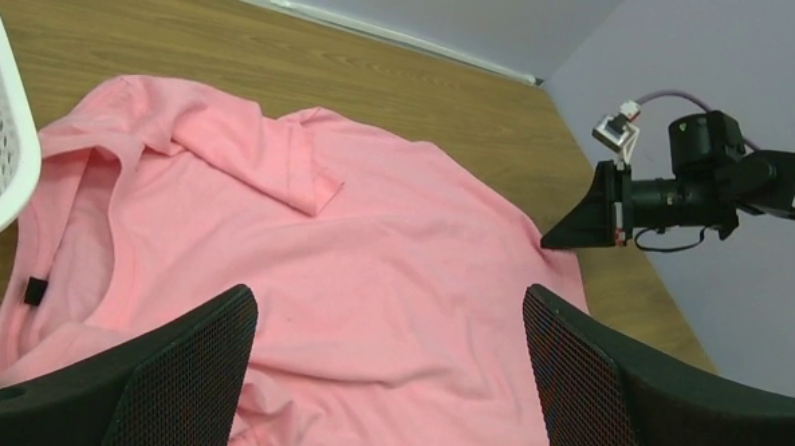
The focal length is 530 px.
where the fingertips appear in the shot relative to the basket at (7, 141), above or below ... Below.
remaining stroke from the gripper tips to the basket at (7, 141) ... 14.4 cm.
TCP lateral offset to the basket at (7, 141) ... 22.1 cm to the left.
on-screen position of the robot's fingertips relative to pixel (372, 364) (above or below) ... Above.
